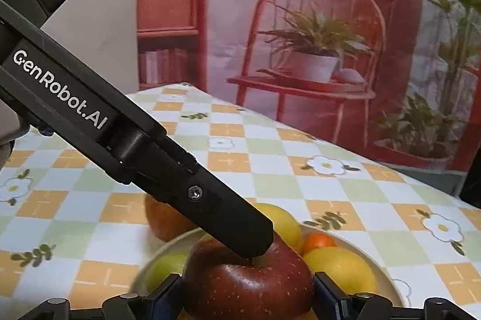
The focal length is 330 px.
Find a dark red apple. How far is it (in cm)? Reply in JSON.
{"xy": [244, 310], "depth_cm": 11.5}
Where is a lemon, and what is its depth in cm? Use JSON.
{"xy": [291, 225], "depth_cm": 24.8}
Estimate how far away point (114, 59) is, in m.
1.16
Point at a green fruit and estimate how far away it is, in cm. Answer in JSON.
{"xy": [165, 265], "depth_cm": 22.2}
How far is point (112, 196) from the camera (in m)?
0.35
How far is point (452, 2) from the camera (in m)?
0.77
